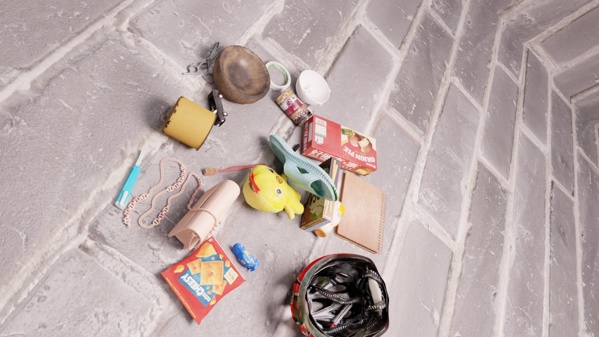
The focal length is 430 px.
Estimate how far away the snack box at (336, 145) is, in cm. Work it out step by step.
Opposite edges: (302, 132), (376, 157)
Physical size ≈ 23.3 cm
Apparent size = √((376 - 302)² + (157 - 132)²) = 78 px
Depth = focal length × physical size / apparent size = 430 × 23.3 / 78 = 128.4 cm
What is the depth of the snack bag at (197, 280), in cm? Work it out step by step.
Opposite edges: (178, 298), (230, 259)
Physical size ≈ 14.0 cm
Apparent size = √((230 - 178)² + (298 - 259)²) = 65 px
Depth = focal length × physical size / apparent size = 430 × 14.0 / 65 = 92.6 cm
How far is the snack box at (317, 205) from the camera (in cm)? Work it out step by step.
Opposite edges: (330, 158), (314, 230)
Physical size ≈ 19.9 cm
Apparent size = √((330 - 314)² + (230 - 158)²) = 74 px
Depth = focal length × physical size / apparent size = 430 × 19.9 / 74 = 115.6 cm
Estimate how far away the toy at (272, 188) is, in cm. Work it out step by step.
Opposite edges: (244, 182), (303, 209)
Physical size ≈ 16.5 cm
Apparent size = √((303 - 244)² + (209 - 182)²) = 65 px
Depth = focal length × physical size / apparent size = 430 × 16.5 / 65 = 109.2 cm
